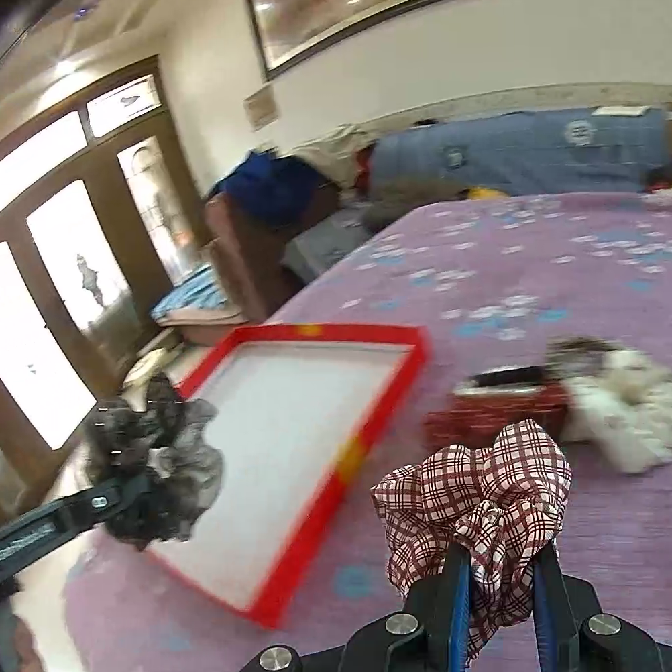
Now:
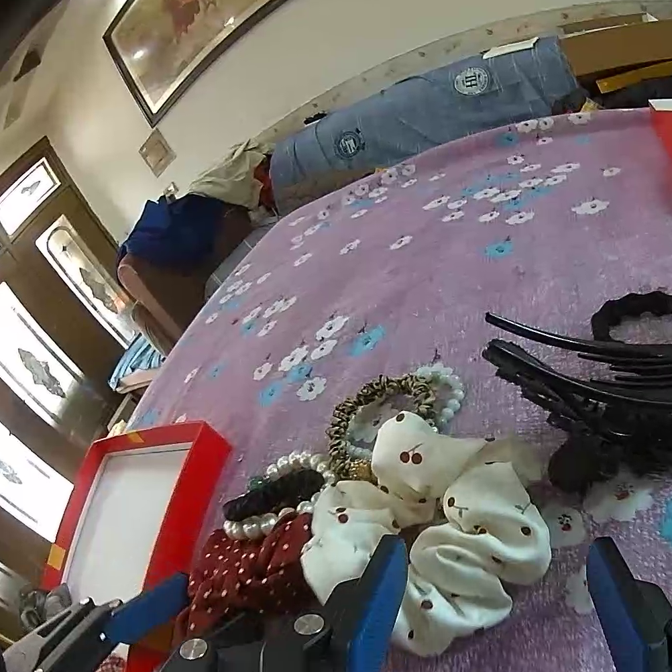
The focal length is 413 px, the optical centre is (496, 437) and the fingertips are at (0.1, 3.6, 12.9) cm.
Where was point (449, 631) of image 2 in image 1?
[650, 457]
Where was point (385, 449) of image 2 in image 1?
[619, 362]
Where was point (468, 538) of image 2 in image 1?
[665, 411]
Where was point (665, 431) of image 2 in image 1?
out of view
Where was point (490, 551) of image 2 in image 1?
out of view
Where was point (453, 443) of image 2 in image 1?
[656, 368]
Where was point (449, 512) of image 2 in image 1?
[651, 398]
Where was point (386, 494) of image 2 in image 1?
[613, 386]
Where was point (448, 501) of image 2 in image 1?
[648, 394]
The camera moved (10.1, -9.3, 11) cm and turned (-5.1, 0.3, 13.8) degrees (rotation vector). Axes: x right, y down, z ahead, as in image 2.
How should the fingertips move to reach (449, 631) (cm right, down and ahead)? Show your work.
Match in image 1: (650, 457)
Lens distortion: too large to triangulate
Depth ≈ 12.1 cm
Right of the camera ≈ -1.5 cm
Down from the camera ≈ 6.2 cm
From the fingertips = (right, down, depth) − fingertips = (-1.5, 6.2, 12.1) − (0.1, 3.6, 12.9) = (-1.6, 2.6, -0.8) cm
Between the fingers? no
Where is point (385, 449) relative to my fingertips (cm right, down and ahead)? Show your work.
Match in image 1: (619, 362)
Lens distortion: small
Corrected for the turn = (619, 362) rotated by (5.1, -0.3, -13.8) degrees = (593, 296)
Shift in x = 593 − 385 = 208 px
Pixels from centre = 593 − 496 = 97 px
Depth = (focal length × move right − pixels from centre × move ahead) / shift = (413 × 10.1 − 97 × 11) / 208 = (4171.3 − 1067) / 208 = 3104.3 / 208 = 14.9 cm
Right of the camera = (x − centre x) × depth / focal length = (385 − 496) × 14.9 / 413 = -4.0 cm
Down from the camera = (y − centre y) × depth / focal length = (449 − 437) × 14.9 / 413 = 0.4 cm
From the fingertips = (right, down, depth) − fingertips = (-4.0, 0.4, 14.9) − (0.1, 3.6, 12.9) = (-4.1, -3.2, 2.0) cm
Between the fingers? no
